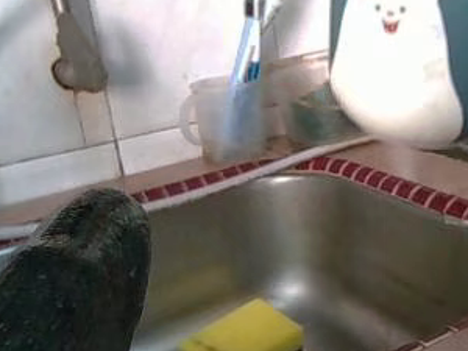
To fit around the cup at 230,116, the fingers should spread 8 centimeters.
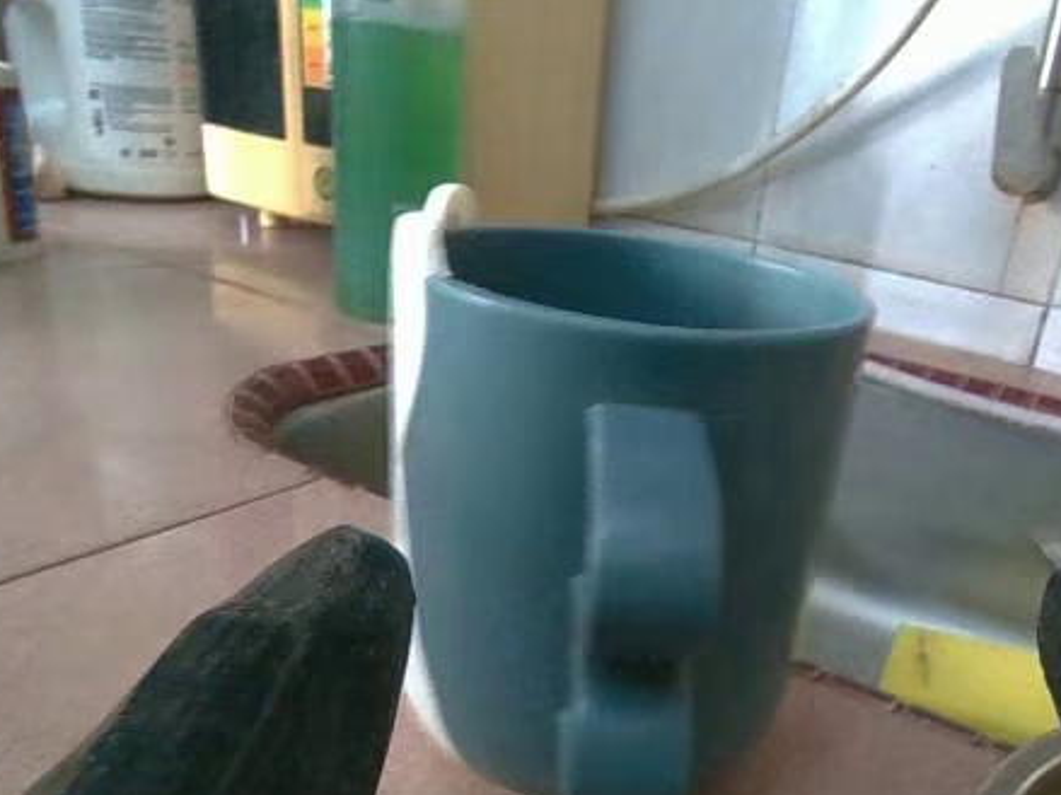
To fit around the mug at 619,411, the fingers should spread 7 centimeters.
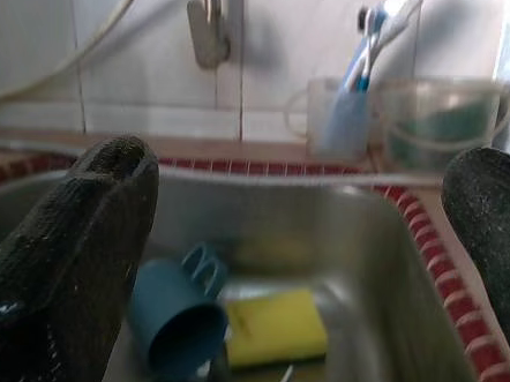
To fit around the yellow sponge, the fingers should spread 9 centimeters.
